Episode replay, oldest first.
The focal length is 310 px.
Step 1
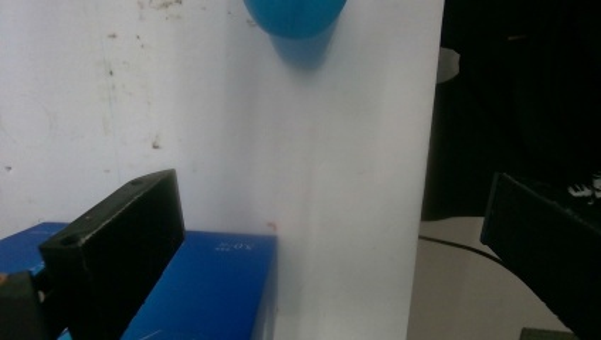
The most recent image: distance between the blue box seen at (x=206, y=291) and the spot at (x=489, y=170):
355 mm
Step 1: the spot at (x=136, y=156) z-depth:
297 mm
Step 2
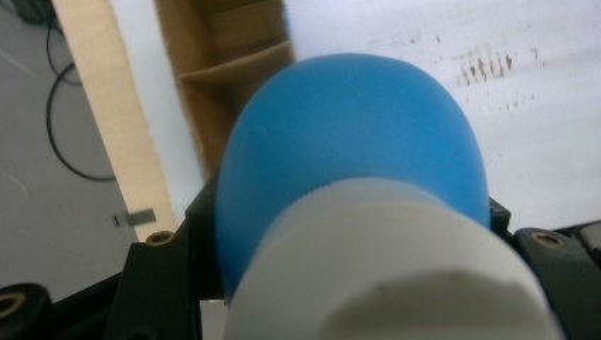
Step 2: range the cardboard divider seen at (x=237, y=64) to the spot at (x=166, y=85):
209 mm
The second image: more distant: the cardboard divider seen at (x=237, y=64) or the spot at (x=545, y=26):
the spot at (x=545, y=26)
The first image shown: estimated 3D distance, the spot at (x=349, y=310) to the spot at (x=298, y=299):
55 mm
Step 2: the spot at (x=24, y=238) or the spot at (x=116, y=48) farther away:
the spot at (x=24, y=238)
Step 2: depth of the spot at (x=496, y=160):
411 mm
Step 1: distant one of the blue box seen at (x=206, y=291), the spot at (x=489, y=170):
the spot at (x=489, y=170)
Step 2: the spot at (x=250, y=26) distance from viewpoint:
389 mm
